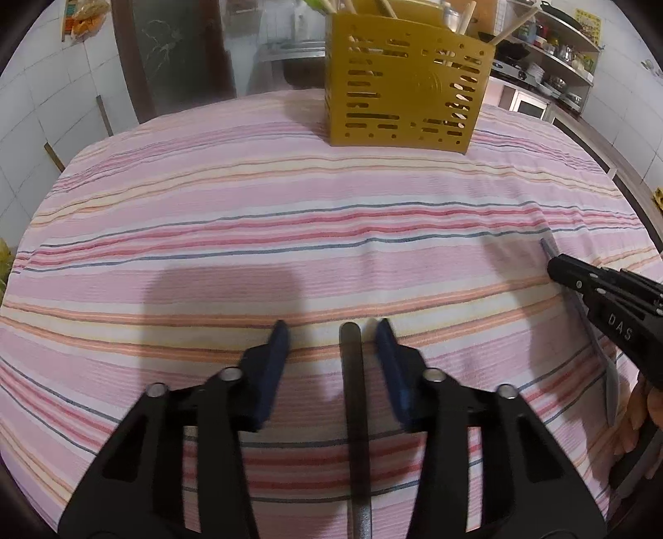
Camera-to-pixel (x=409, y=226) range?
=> 16.4 cm from the camera.
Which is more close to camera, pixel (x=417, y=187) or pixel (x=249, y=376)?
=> pixel (x=249, y=376)
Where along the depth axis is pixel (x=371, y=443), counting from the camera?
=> 9.2 cm.
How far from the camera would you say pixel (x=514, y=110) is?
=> Pixel (x=514, y=110) sits about 89.0 cm away.
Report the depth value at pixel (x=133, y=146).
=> The depth is 24.0 cm.
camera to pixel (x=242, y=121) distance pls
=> Roughly 25.5 cm.
